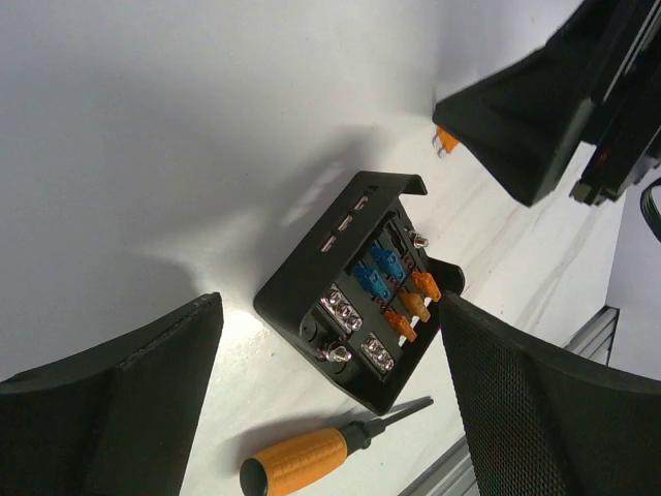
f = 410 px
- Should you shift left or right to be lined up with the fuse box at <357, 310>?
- Right, no doubt.
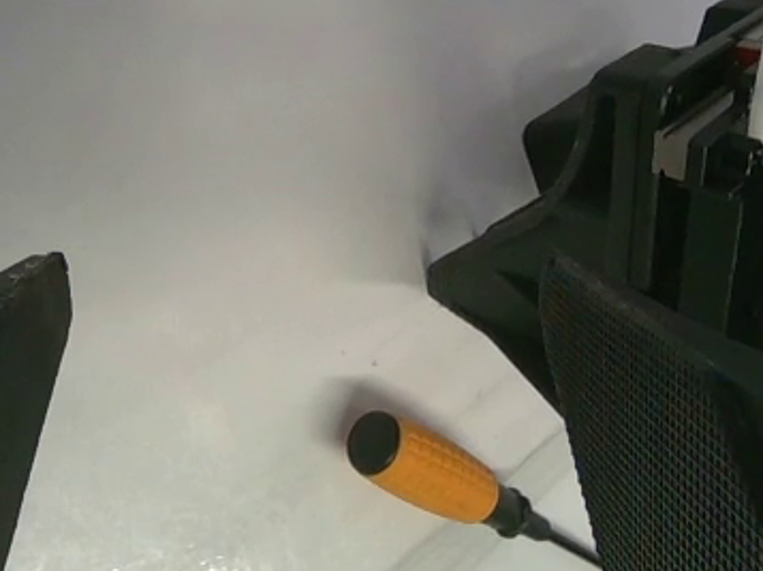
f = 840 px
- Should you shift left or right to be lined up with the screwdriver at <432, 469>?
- Right, no doubt.
